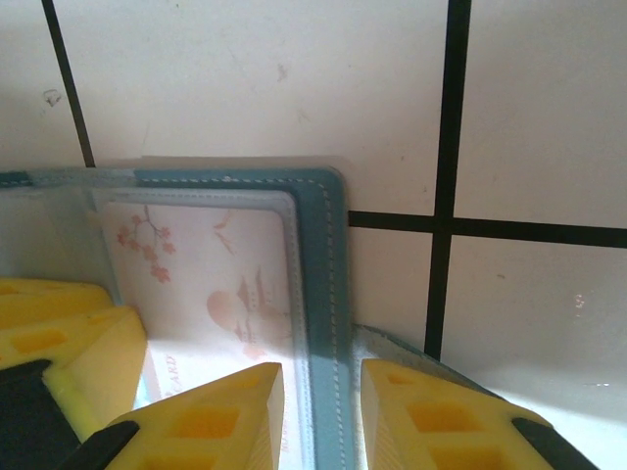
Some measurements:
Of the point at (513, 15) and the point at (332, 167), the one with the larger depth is the point at (332, 167).
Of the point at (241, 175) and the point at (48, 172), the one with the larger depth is the point at (48, 172).
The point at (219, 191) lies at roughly 4 in from the camera.
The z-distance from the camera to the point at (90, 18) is 4 in.
